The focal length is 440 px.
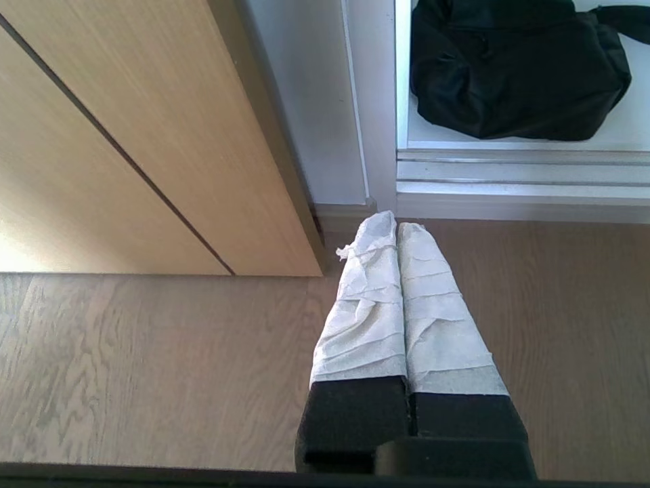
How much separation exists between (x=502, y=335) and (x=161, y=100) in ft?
1.949

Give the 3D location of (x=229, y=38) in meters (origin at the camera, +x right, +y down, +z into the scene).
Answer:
(-0.071, -0.153, 0.333)

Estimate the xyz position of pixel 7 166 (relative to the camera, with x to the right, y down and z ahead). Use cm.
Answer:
(-34.7, -8.5, 50.1)

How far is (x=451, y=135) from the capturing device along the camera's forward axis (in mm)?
772

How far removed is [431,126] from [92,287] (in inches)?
27.05

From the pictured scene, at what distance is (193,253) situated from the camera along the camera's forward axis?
2.293ft

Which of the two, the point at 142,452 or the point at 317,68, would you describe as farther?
the point at 142,452

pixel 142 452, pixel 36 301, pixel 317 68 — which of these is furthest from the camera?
pixel 36 301

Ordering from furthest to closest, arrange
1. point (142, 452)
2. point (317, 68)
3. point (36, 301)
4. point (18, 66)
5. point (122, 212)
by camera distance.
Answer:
point (36, 301), point (142, 452), point (122, 212), point (317, 68), point (18, 66)

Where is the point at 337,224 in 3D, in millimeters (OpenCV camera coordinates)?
(24, -37, 801)

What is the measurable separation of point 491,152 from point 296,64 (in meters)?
0.430

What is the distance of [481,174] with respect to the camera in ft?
2.462

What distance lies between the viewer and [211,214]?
574mm

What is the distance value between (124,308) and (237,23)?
0.619 meters

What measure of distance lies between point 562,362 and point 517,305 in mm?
109

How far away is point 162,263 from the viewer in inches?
29.40

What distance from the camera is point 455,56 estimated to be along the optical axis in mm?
695

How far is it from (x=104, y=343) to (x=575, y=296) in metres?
0.811

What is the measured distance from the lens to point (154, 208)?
56.7 centimetres

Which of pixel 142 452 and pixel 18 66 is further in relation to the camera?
pixel 142 452

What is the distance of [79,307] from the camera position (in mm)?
824

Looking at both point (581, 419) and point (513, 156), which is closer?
point (581, 419)

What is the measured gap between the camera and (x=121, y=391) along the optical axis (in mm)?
744
